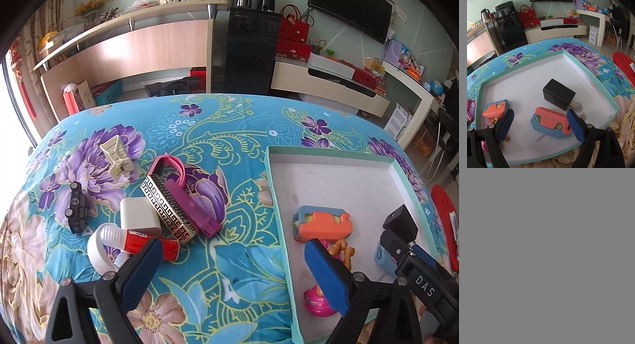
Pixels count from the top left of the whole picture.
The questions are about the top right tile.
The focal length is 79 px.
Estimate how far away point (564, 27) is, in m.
1.029
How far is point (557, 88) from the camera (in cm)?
12.8
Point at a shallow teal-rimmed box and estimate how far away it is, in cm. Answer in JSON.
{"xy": [603, 87], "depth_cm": 12.2}
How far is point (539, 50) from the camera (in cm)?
28.7
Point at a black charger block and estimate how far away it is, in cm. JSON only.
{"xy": [558, 95], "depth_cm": 12.1}
